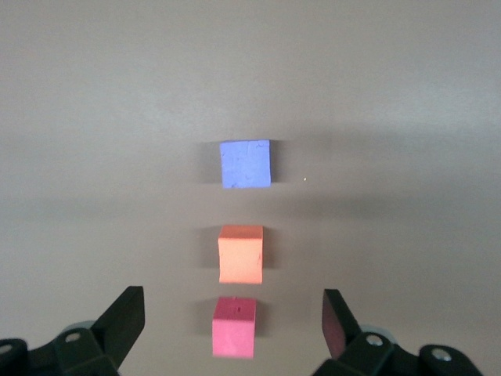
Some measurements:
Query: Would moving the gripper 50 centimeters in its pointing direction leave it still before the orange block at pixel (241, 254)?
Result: nope
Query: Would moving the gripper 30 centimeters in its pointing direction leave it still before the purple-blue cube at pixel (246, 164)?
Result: nope
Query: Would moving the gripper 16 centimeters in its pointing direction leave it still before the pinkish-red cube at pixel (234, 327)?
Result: yep
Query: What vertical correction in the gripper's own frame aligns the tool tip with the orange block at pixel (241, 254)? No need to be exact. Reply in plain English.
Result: The up/down move of the end effector in its own frame that lines it up with the orange block at pixel (241, 254) is 4 centimeters down.
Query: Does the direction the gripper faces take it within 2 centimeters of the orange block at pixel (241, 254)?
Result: nope
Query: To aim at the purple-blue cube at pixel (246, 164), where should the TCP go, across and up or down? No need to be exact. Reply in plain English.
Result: I'd say 0 centimeters to the right and 8 centimeters up.
